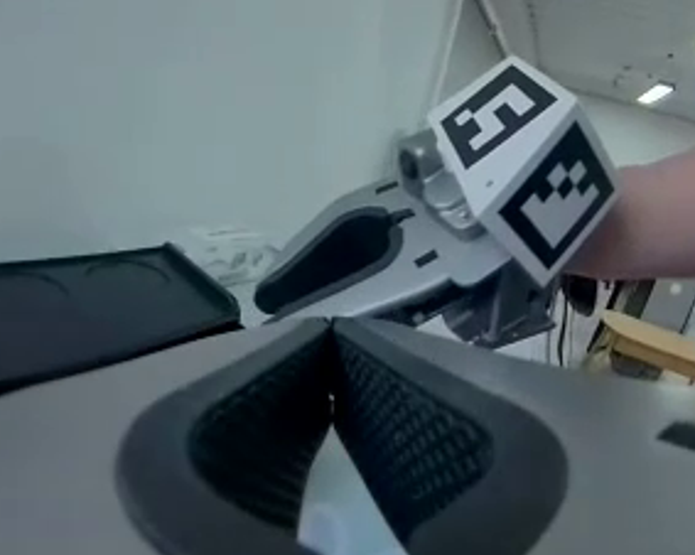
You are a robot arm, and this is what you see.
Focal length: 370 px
(1) Given pixel [625, 229] and pixel [597, 52], return the one closer to the camera.
Solution: Pixel [625, 229]
(2) Given pixel [126, 288] and pixel [374, 138], return the one closer to the camera.
Solution: Pixel [126, 288]
(3) Given pixel [92, 354] and pixel [364, 300], return the one closer to the camera.
Solution: Pixel [364, 300]
